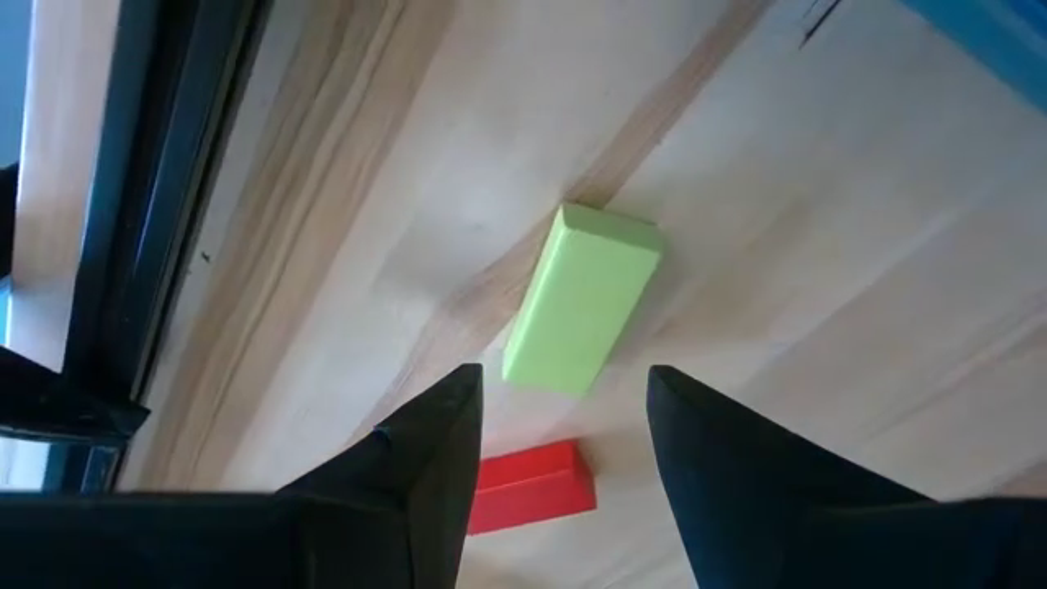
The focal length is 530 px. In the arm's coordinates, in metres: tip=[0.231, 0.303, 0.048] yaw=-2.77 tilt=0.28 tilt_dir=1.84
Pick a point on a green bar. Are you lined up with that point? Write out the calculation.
Green bar: pixel (579, 300)
Where the gripper would land: (569, 271)
Gap right in the picture ≈ 0.004 m
Gap up in the picture ≈ -0.010 m
Picture right, in the arm's axes = (cos(yaw), sin(yaw)) = (cos(-2.77), sin(-2.77)) = (-0.932, -0.363)
Picture up, in the arm's axes = (-sin(yaw), cos(yaw)) = (0.363, -0.932)
Move = gap right × picture right + gap up × picture up = 0.004 × (-0.932, -0.363) + (-0.010) × (0.363, -0.932) = (-0.007, 0.008) m
Goal = tip + move = (0.231, 0.303) + (-0.007, 0.008) = (0.224, 0.311) m
Distance to move = √((-0.007)² + 0.008²) = 0.011 m
Lined up (within 0.02 m)? 0.011 < 0.02, so yes
